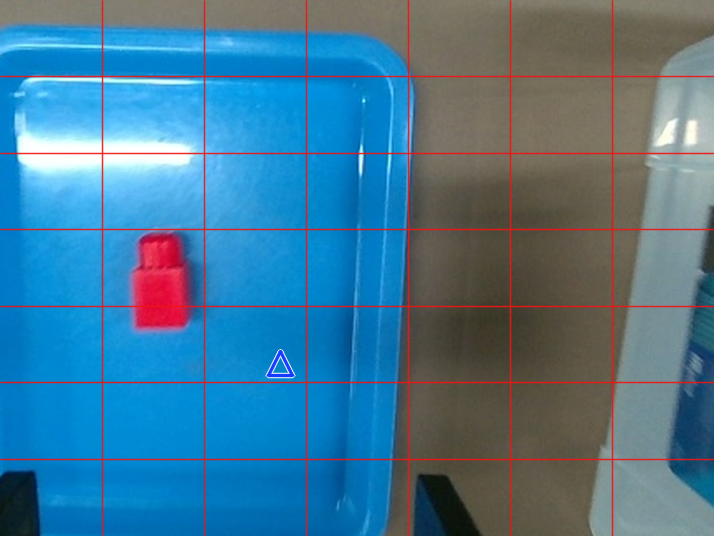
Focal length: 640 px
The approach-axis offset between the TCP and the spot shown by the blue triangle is 26 cm.
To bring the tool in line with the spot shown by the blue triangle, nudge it right.
